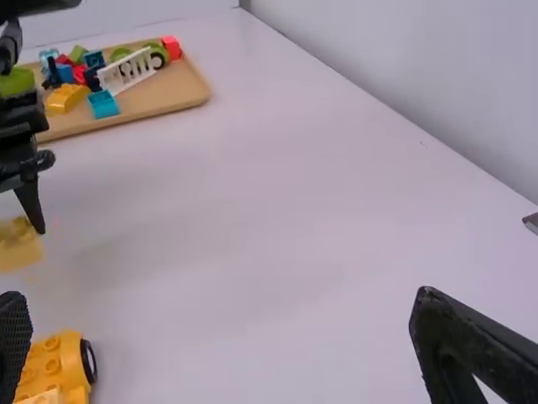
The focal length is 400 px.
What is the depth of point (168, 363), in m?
0.265
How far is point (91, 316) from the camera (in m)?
0.298
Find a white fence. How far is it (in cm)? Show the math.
Location: (126, 71)
Opposite edges: (121, 59), (135, 84)
Apparent span = √((135 - 121)² + (84 - 59)²) = 29 px
True span ≈ 4.1 cm
Distance from the camera = focal length × true span / apparent span = 400 × 4.1 / 29 = 56.6 cm
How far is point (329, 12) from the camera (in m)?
0.622
